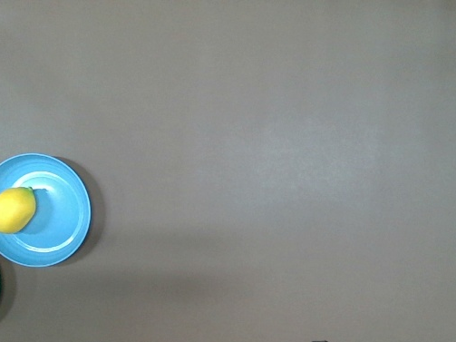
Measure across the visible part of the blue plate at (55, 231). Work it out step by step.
Actual span ≈ 19.8 cm
Edges: (34, 153), (34, 266)
Span in the image = 266 − 153 = 113 px
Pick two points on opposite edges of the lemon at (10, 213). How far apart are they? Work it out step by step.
Actual span ≈ 7.5 cm
Edges: (10, 188), (10, 232)
Span in the image = 232 − 188 = 44 px
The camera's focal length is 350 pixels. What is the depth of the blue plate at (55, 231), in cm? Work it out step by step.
Depth = focal length × actual span ÷ span in the image = 350 × 19.8 ÷ 113 = 61.3 cm
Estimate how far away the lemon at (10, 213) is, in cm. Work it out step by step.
Depth = focal length × actual span ÷ span in the image = 350 × 7.5 ÷ 44 = 59.7 cm
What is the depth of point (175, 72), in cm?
60.9
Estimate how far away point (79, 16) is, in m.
0.607
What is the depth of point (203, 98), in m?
0.611
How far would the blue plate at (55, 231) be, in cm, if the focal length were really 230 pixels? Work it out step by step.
Depth = focal length × actual span ÷ span in the image = 230 × 19.8 ÷ 113 = 40.3 cm
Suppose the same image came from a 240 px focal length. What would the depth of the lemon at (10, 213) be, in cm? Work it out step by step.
Depth = focal length × actual span ÷ span in the image = 240 × 7.5 ÷ 44 = 40.9 cm
